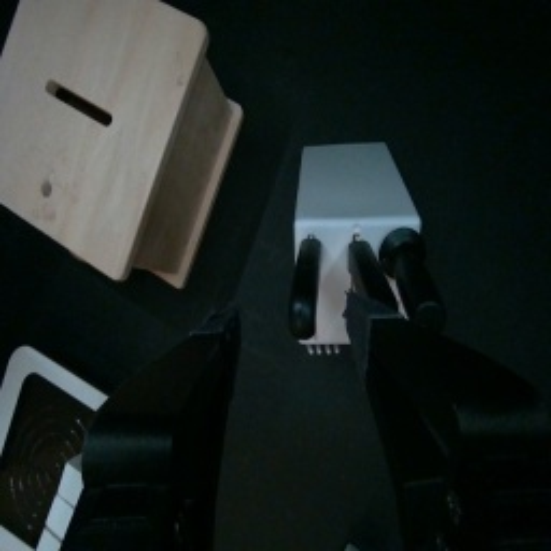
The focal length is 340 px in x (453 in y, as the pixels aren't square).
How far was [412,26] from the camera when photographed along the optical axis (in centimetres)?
33.4

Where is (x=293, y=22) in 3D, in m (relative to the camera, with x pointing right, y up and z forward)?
(0.017, 0.198, 0.353)

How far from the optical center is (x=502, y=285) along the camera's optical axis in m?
0.306

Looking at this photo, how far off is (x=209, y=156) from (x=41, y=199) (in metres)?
0.139

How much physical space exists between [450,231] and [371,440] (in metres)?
0.164

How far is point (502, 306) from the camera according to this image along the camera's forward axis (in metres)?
0.305

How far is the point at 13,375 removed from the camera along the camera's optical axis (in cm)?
33.7

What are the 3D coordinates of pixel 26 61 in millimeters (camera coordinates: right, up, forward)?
(-193, 123, 258)

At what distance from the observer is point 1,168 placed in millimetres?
256

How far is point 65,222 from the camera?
0.245 metres

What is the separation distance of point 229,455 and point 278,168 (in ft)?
0.723

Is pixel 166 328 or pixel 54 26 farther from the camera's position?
pixel 166 328

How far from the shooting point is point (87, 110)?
27.3cm

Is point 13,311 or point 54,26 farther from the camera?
point 13,311

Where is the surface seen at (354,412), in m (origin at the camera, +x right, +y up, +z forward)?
(0.072, -0.098, 0.318)

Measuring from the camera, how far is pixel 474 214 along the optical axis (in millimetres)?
314

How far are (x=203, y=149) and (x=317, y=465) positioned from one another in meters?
0.245

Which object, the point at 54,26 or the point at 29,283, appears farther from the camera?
the point at 29,283

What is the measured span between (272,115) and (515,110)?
0.231 meters

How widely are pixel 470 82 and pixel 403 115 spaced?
0.216 feet

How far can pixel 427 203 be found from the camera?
321 mm
